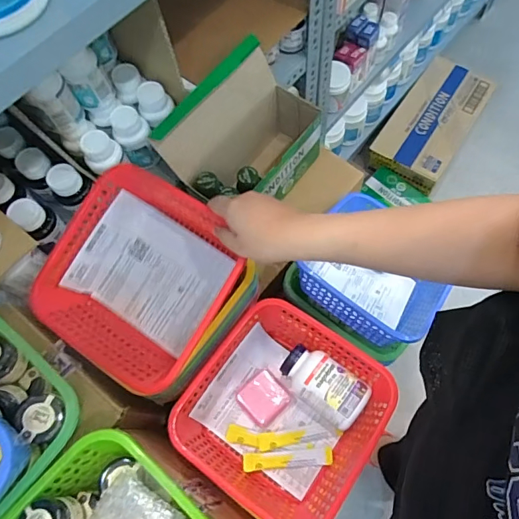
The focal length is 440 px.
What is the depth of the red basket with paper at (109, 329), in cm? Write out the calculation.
Opposite edges: (192, 196), (91, 363)
Actual size ~ 25.0 cm
Size in pixels = sqrt((192 - 91)**2 + (363 - 196)**2) = 195 px
Depth = focal length * actual size / size in pixels = 440 * 25.0 / 195 = 56.4 cm
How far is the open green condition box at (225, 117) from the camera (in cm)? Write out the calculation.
Opposite edges: (199, 197), (300, 96)
Actual size ~ 22.7 cm
Size in pixels = sqrt((300 - 199)**2 + (197 - 96)**2) = 143 px
Depth = focal length * actual size / size in pixels = 440 * 22.7 / 143 = 69.8 cm
